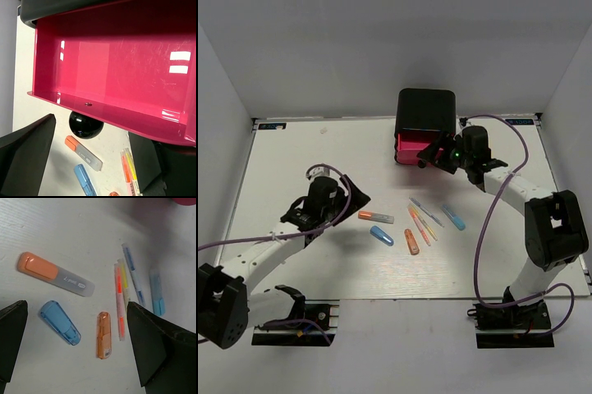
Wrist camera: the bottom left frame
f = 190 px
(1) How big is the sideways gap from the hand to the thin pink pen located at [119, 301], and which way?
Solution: right: 7.0 cm
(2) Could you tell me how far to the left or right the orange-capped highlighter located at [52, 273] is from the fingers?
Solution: left: 3.2 cm
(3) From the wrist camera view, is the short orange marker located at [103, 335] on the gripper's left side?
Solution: no
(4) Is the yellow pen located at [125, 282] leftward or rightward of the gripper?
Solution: right
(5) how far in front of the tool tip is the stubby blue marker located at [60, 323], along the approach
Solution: approx. 4.0 cm
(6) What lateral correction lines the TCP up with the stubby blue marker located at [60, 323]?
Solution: left: 2.6 cm
